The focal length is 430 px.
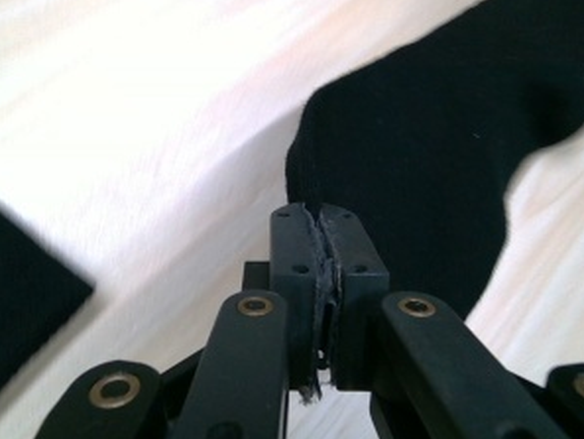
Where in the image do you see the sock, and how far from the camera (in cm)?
(435, 150), 17.9 cm

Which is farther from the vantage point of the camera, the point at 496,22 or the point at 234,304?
the point at 496,22

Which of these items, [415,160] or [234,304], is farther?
[415,160]

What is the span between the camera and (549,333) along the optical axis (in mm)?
165

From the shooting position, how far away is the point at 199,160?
15.4cm

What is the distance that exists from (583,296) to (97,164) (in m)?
0.193

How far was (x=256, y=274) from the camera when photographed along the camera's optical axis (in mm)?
90

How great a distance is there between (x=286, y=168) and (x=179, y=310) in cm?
6.4

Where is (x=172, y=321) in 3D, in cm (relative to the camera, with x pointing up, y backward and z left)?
(-3.2, -13.3, 3.8)

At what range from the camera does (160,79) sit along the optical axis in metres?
0.162

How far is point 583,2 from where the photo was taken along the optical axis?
9.34 inches

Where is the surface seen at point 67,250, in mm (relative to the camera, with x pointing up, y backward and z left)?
(-10, -132, 71)

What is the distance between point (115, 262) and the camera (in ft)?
0.441

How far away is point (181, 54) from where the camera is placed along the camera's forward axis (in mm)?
169

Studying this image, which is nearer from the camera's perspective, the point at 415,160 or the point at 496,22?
the point at 415,160

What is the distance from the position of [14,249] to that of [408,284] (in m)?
0.130

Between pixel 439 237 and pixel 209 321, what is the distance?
0.302ft

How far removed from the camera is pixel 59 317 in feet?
0.407
